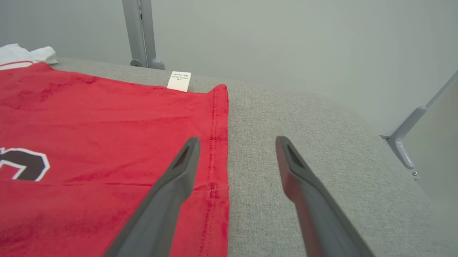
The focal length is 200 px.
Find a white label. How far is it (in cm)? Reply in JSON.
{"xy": [179, 81], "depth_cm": 26.3}
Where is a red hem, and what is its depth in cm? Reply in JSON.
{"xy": [218, 143], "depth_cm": 19.7}
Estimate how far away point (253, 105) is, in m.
0.283
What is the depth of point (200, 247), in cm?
12.8
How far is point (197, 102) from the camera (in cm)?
24.1
